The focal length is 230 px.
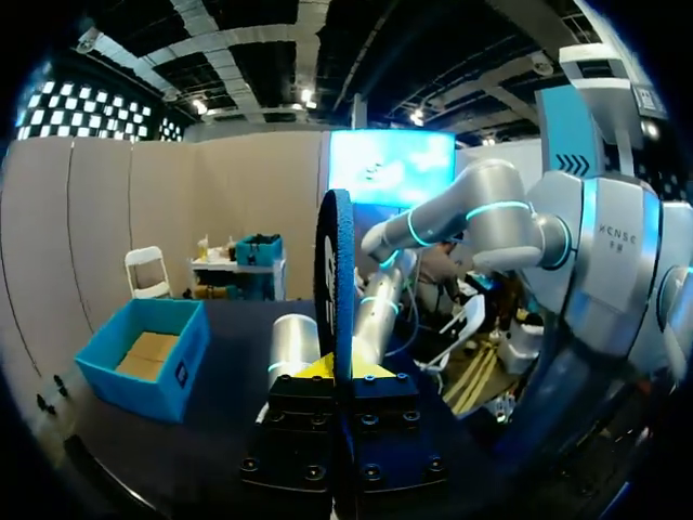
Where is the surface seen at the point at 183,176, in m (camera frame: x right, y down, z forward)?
(-1.739, -0.965, 1.887)

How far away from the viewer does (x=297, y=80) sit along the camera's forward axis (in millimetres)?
4203

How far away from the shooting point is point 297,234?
2.233m

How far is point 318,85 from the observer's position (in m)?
4.588

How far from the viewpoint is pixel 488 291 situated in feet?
6.707

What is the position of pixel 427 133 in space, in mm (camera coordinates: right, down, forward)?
(628, -1001, 1456)

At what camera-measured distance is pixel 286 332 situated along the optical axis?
16.33 inches

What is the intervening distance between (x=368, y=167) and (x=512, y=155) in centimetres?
194.7

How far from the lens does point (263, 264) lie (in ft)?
5.299

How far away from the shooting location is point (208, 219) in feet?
6.993

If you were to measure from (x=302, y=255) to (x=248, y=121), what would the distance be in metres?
5.760

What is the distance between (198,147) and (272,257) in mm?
1666

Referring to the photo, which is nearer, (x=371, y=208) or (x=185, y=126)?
(x=371, y=208)

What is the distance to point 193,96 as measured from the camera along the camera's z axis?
12.716 ft

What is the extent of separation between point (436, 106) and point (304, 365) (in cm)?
681.3

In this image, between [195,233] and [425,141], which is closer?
[425,141]
